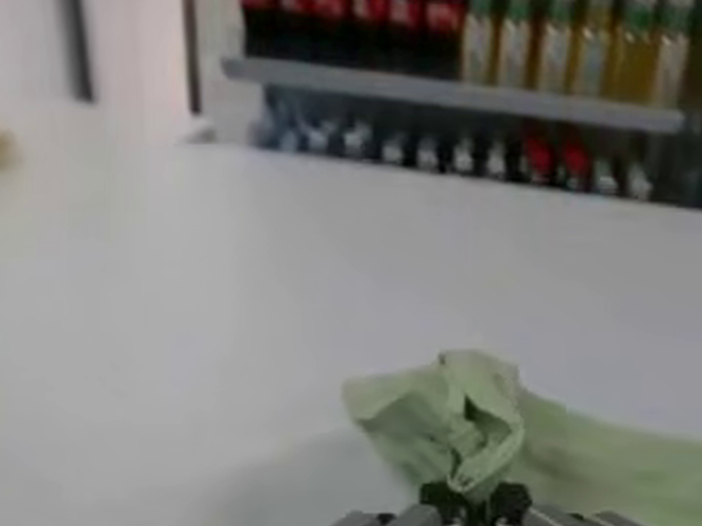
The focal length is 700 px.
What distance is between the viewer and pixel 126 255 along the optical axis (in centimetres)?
45.8

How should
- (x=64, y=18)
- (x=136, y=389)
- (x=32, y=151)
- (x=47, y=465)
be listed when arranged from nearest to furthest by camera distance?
(x=47, y=465) → (x=136, y=389) → (x=32, y=151) → (x=64, y=18)

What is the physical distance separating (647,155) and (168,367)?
1328 millimetres

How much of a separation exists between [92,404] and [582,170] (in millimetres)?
1227

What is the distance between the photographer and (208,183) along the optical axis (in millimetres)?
574

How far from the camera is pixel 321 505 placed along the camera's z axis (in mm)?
275

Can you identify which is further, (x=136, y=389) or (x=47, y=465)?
(x=136, y=389)

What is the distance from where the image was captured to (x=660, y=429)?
32.1 centimetres

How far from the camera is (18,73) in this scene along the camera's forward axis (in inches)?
89.52

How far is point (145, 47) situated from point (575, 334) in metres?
2.10

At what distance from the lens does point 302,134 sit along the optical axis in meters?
1.51

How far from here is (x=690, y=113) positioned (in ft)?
4.13

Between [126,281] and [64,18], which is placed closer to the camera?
[126,281]

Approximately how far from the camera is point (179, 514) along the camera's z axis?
269mm

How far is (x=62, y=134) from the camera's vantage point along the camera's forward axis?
25.61 inches

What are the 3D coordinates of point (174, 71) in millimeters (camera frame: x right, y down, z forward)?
(-524, -574, 2249)

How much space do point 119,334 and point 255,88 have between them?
4.949ft

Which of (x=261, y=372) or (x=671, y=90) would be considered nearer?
(x=261, y=372)

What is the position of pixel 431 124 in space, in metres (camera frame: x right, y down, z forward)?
(0.189, -0.316, 1.630)

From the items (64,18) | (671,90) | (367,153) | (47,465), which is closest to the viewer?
(47,465)

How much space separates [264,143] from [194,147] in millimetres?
881

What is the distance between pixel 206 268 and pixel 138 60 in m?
1.99

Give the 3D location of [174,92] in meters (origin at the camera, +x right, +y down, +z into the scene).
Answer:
(-0.531, -0.516, 2.271)
